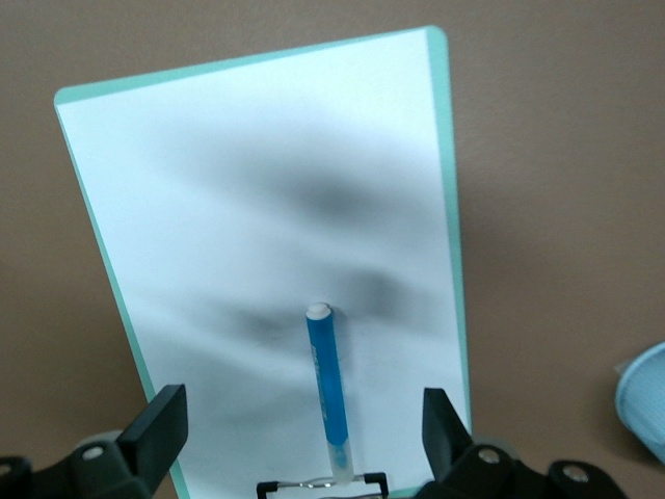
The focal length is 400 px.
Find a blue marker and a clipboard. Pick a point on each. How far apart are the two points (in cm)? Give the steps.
Blue marker: pixel (319, 314), depth ≈ 24.7 cm
Clipboard: pixel (257, 187), depth ≈ 23.8 cm
Offset in the image plane ≈ 8.5 cm
Depth offset = 24.7 - 23.8 = 0.9 cm
Distance = sqrt(offset in the image plane^2 + depth offset^2) = sqrt(8.5^2 + 0.9^2) = 8.5 cm
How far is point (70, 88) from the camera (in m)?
0.228
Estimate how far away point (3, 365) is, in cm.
27.9
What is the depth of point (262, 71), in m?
0.222
